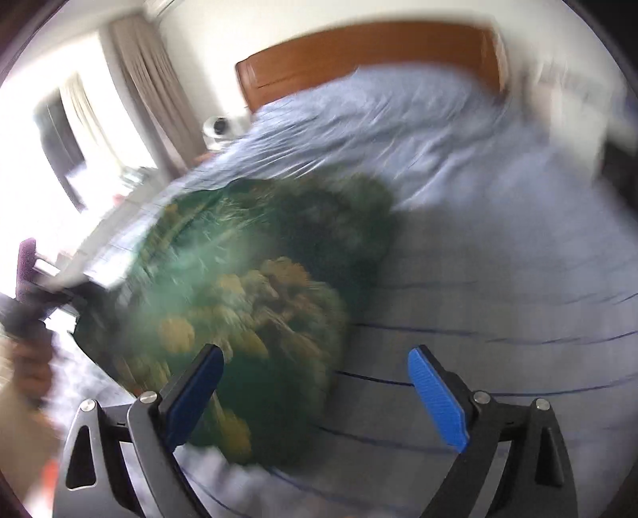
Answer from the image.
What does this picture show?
A robot gripper's view of a bed with grey-blue bedding and a green patterned pillow or cushion on it.
For this image, determine the depth of the spot at 261,120. (Unit: cm)
approx. 121.2 cm
Please identify which of the sheet near 499,279 and the spot at 119,225 is nearest the camera.
the sheet near 499,279
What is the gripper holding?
Nothing; its jaws are open.
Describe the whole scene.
A bed with a wooden headboard and striped grey-blue bedding fills most of the view, with a green floral pillow or cushion on the left side. Bright light comes in from a curtained window on the left, where a hand and another dark device are also partly visible. Two dark gripper fingers with blue pads reach in from the bottom, and the image is somewhat blurred.
